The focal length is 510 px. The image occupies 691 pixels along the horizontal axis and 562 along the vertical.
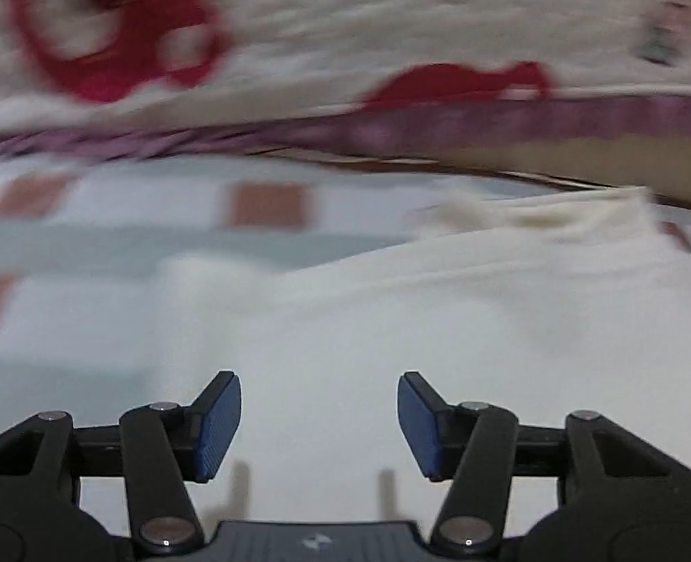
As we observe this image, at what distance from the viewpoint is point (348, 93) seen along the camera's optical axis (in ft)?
1.39

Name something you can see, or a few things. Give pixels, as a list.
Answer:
- white garment [547, 334]

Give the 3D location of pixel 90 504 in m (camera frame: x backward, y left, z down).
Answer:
(-0.183, 0.106, 0.096)

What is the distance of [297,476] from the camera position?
0.21 metres

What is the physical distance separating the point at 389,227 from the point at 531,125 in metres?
0.21

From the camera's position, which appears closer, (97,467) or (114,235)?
(97,467)

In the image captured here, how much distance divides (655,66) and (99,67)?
52.4 centimetres

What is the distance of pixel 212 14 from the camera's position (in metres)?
0.37

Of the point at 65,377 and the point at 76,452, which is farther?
the point at 65,377

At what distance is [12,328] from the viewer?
25.1cm

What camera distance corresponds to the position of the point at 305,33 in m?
0.39

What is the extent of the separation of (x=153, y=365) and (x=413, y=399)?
16.8 centimetres

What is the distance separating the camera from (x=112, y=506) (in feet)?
0.61

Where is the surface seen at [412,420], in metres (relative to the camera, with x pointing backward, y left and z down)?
(-0.127, -0.017, 0.036)

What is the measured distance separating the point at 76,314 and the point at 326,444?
16.2cm

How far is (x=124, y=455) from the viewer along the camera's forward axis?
0.265 ft

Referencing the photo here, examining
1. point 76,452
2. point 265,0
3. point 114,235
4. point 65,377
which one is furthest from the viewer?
point 265,0

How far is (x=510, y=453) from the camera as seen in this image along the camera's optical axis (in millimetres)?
86
